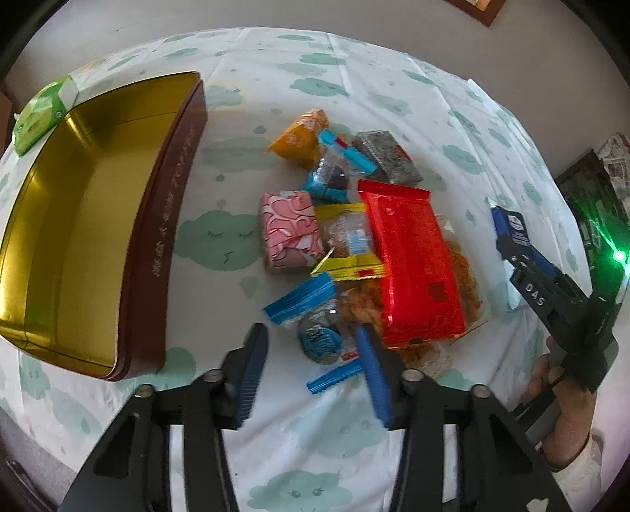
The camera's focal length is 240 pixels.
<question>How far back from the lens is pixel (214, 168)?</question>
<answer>Maybe 17.0 cm.</answer>
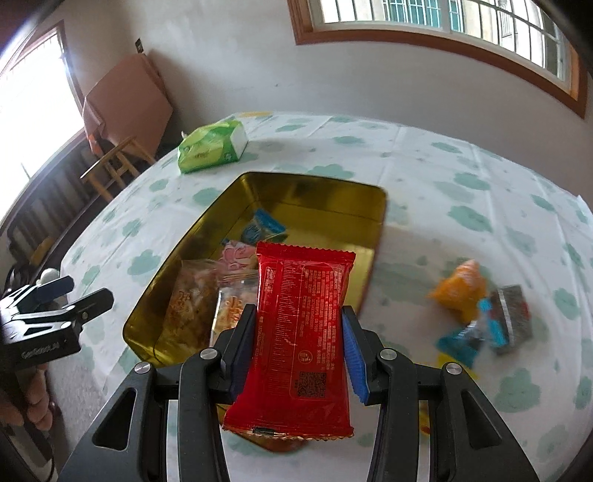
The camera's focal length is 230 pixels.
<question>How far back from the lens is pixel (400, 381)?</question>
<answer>Maybe 6.0 cm.</answer>
